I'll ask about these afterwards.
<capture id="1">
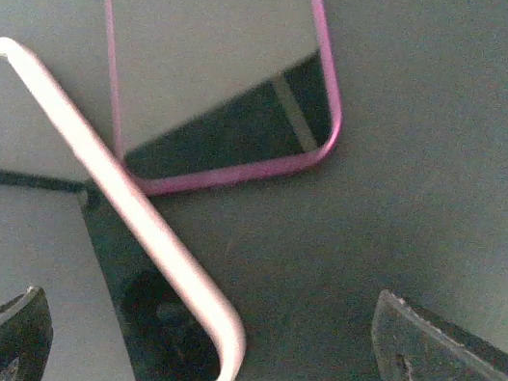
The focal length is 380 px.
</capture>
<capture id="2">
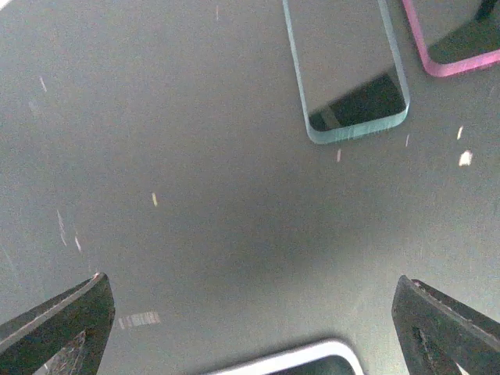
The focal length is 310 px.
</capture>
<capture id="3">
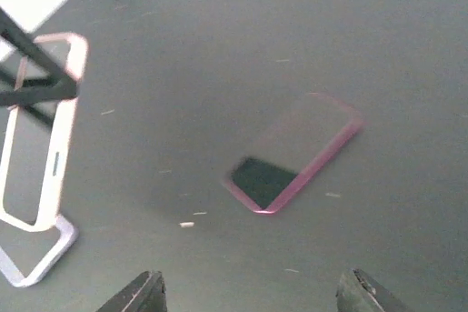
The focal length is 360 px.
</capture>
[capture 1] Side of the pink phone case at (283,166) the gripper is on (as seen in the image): left
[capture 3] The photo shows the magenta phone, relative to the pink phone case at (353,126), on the left.
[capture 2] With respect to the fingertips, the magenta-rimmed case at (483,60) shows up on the right side of the frame.
